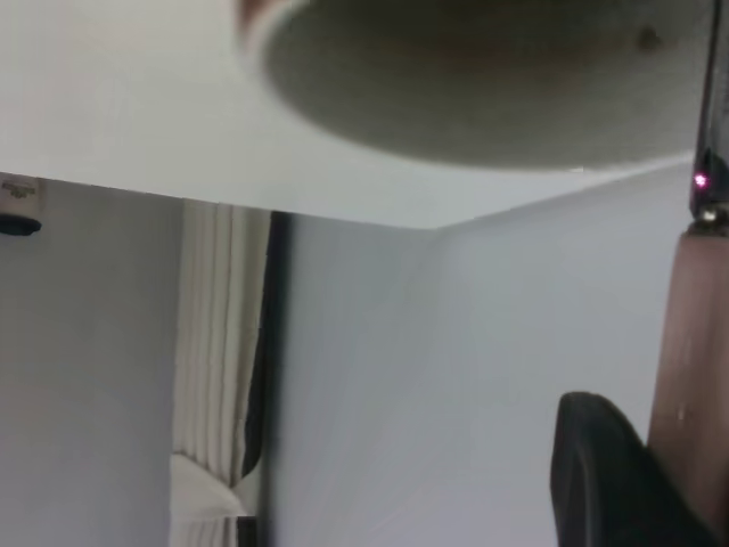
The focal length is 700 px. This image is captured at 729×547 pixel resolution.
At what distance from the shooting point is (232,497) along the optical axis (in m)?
1.054

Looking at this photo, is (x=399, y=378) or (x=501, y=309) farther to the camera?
(x=399, y=378)

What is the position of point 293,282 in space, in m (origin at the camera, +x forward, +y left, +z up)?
(1.177, 0.133, 0.000)

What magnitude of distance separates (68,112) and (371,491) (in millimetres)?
616

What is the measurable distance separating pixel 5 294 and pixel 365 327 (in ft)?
2.477

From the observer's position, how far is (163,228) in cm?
141.9

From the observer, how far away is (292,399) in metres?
1.140

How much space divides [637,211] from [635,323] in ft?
0.265

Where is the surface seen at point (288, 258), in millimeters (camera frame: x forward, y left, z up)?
(1206, 144, 41)

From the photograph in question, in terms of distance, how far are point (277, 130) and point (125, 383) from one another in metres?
1.070

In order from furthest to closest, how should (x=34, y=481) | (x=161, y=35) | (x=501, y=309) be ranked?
(x=34, y=481)
(x=501, y=309)
(x=161, y=35)

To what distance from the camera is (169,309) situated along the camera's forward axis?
1409mm

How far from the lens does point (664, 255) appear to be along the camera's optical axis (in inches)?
19.05

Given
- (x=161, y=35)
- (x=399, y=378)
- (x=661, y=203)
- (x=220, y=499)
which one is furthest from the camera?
(x=220, y=499)

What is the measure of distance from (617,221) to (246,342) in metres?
0.684

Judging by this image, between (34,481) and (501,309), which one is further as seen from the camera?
(34,481)

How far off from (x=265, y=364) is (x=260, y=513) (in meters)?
0.264

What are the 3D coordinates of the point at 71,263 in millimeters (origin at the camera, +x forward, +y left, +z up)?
(1335, 571, 34)

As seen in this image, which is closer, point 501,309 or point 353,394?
point 501,309

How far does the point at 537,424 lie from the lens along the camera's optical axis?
1.938 ft

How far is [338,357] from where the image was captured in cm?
98.4

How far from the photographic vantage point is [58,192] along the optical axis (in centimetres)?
133.6

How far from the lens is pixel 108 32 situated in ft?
0.989
